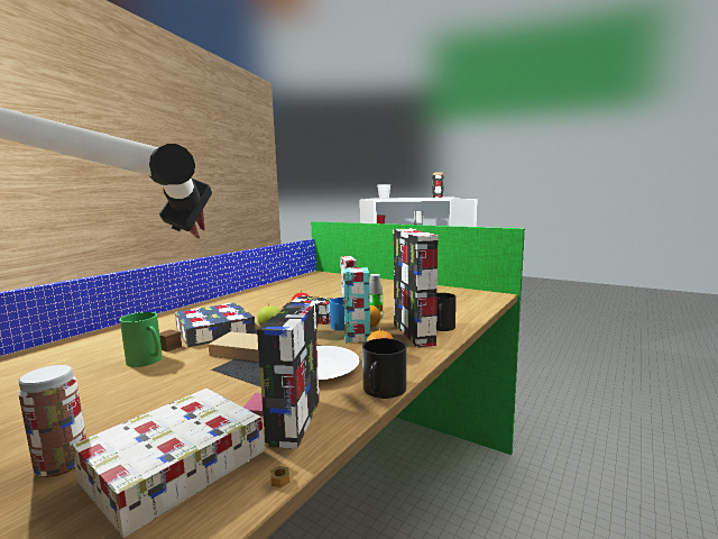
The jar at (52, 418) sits 590 mm from the camera.
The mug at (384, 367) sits 800 mm from the camera.
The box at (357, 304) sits 1092 mm from the camera.
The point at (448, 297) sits 1229 mm from the camera.
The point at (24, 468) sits 627 mm from the camera.
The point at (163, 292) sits 1431 mm from the camera.
